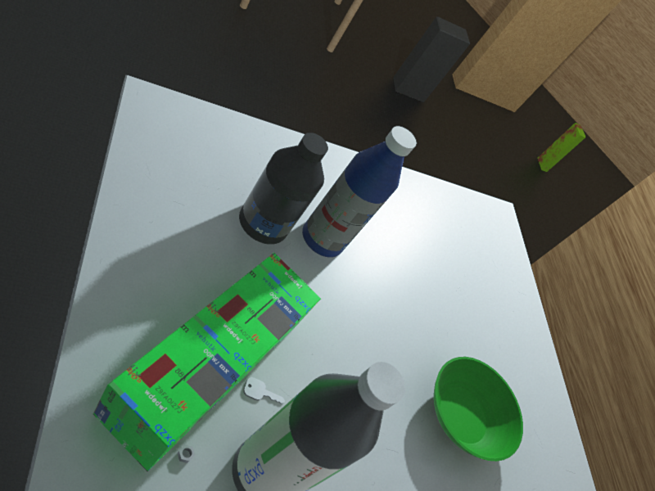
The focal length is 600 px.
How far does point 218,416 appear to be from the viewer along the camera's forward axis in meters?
0.574

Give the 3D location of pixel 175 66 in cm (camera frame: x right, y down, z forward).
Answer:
(-49.9, -58.8, 198.4)

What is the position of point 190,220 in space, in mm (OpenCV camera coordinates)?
(-156, -28, 688)

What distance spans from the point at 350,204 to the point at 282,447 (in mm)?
298

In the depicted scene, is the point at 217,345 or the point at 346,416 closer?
the point at 346,416

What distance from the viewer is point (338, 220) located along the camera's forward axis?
70.0 cm

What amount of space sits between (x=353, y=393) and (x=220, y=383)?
14.7 centimetres

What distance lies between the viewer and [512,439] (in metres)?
0.690

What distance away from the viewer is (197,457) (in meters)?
0.545

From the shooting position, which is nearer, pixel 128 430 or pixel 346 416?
pixel 346 416

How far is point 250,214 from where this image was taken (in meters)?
0.698

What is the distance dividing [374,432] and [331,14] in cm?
246.8

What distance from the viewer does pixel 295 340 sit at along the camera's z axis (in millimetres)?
663

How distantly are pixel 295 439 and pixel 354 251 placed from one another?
14.21 inches

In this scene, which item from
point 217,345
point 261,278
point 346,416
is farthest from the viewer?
point 261,278

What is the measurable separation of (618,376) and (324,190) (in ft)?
1.828

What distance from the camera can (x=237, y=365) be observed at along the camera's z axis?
53.5cm

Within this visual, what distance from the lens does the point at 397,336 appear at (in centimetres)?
73.3

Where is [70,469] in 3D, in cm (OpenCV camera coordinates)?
(-21.0, 18.3, 49.3)

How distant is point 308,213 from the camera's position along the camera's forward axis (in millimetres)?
779

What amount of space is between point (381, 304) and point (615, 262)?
1.602 feet

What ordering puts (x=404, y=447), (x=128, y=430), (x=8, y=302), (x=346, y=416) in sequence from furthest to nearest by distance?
(x=8, y=302), (x=404, y=447), (x=128, y=430), (x=346, y=416)

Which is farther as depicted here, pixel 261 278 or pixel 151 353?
pixel 261 278
